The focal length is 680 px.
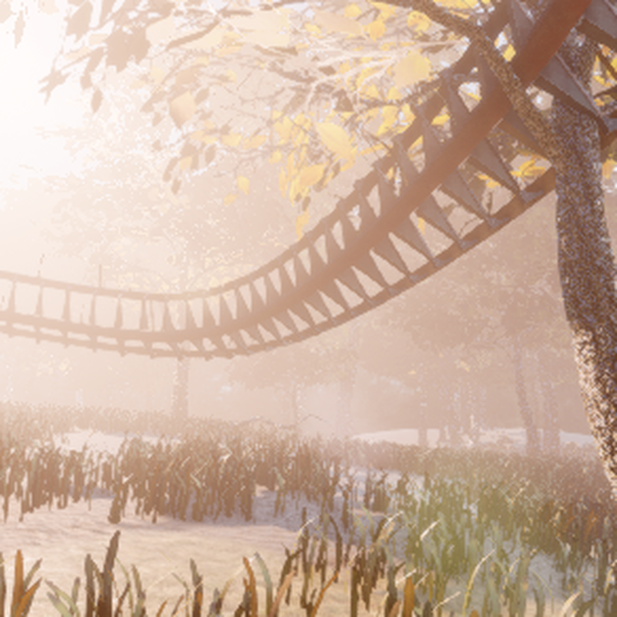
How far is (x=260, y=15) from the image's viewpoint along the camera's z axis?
7.61m

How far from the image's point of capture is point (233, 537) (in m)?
11.6

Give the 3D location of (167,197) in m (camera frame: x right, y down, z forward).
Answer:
(-8.00, -6.09, 37.57)

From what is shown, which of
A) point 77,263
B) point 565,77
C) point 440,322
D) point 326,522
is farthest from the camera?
point 77,263

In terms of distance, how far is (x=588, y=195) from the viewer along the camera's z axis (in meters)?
8.02

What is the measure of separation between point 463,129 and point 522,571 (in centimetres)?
571

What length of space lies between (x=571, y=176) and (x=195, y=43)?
15.4 ft

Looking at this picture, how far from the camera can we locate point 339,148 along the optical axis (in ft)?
31.9

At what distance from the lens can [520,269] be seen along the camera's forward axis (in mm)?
51994

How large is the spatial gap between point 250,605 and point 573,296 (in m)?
4.88

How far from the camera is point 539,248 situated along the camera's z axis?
162 ft

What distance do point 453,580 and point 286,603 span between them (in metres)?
3.58

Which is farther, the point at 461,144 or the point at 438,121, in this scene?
the point at 438,121

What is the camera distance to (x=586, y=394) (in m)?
7.87

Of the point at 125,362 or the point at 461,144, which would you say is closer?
the point at 461,144

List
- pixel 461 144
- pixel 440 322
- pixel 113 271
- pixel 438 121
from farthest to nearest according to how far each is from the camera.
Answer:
pixel 440 322 → pixel 113 271 → pixel 438 121 → pixel 461 144

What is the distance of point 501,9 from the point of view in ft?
30.3

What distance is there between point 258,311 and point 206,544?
8.29 m

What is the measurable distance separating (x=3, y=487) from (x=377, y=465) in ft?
74.1

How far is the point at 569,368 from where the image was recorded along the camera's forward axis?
270ft

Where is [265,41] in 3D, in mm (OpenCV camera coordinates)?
(-562, -3179, 8282)

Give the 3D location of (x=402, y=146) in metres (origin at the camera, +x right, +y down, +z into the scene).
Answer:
(1.46, -2.59, 11.30)

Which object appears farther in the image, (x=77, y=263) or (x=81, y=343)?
(x=77, y=263)
